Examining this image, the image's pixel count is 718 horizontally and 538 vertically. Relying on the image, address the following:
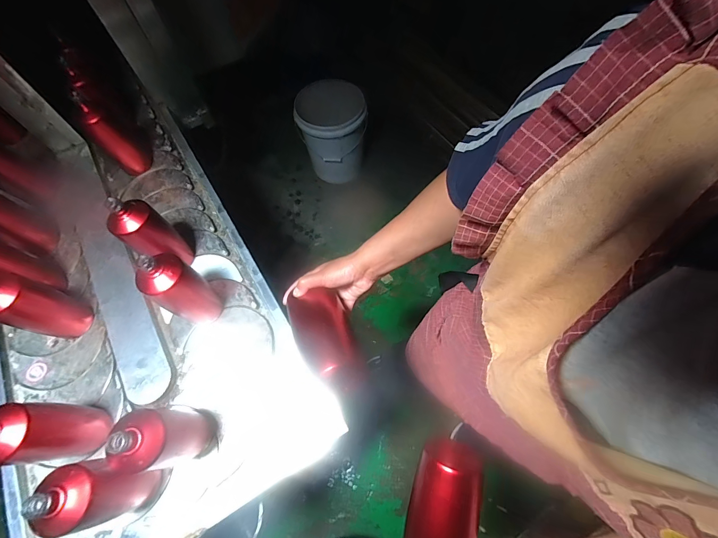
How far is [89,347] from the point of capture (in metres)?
0.680

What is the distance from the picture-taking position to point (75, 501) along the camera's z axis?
433mm

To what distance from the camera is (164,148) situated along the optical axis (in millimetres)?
897

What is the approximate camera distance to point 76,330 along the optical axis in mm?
675

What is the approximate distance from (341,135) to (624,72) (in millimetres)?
1352

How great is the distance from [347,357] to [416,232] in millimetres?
905

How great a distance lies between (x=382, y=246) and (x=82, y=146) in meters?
0.951

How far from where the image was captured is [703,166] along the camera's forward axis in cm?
13.0

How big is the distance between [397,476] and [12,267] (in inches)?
46.15

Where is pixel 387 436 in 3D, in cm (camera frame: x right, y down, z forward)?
(10.3, 59.8, 119.3)

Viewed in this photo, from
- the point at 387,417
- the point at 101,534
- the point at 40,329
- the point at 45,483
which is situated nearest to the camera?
the point at 45,483

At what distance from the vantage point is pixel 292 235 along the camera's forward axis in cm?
154.3

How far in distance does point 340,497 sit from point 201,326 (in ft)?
2.692

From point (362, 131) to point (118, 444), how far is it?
51.90 inches

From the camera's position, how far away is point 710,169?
0.425ft

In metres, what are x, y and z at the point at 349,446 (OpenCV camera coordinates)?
(-0.033, 0.626, 1.178)

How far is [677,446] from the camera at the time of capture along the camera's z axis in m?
0.181

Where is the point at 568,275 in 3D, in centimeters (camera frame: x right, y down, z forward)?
(11.9, 0.4, 19.0)

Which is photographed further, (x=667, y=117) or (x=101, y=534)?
(x=101, y=534)

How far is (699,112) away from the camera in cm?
12.6

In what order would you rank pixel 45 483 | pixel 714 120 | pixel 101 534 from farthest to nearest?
pixel 101 534
pixel 45 483
pixel 714 120

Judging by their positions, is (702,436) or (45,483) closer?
(702,436)

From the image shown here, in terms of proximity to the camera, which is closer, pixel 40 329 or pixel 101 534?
pixel 101 534
